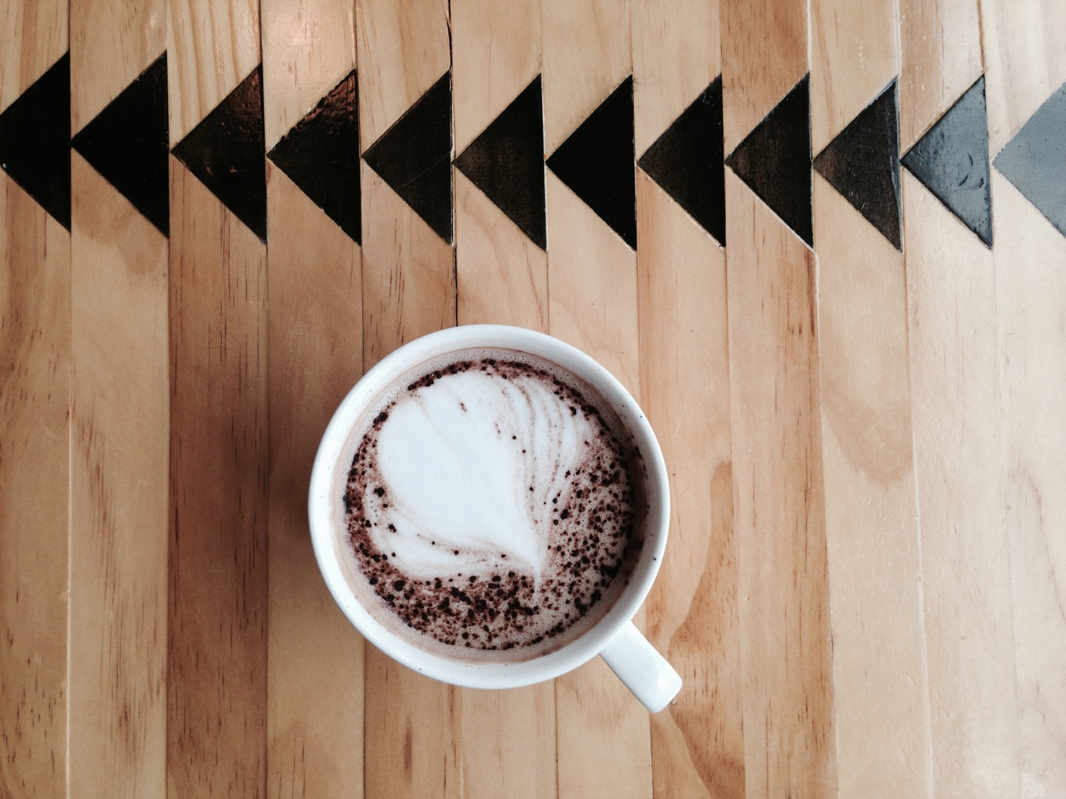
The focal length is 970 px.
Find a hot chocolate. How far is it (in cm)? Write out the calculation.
Pixel: (492, 505)
Edges: (480, 350), (505, 658)
Apparent span = √((505 − 480)² + (658 − 350)²) = 309 px
Physical span ≈ 8.9 cm
Distance = focal length × physical span ÷ apparent span = 970 × 8.9 ÷ 309 = 27.9 cm
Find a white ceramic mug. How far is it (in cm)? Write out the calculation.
Pixel: (538, 667)
Edges: (353, 389), (676, 692)
Apparent span = √((676 − 353)² + (692 − 389)²) = 443 px
Physical span ≈ 11.8 cm
Distance = focal length × physical span ÷ apparent span = 970 × 11.8 ÷ 443 = 25.8 cm
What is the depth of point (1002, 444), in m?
0.302
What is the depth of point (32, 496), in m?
0.294
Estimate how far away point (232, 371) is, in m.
0.294
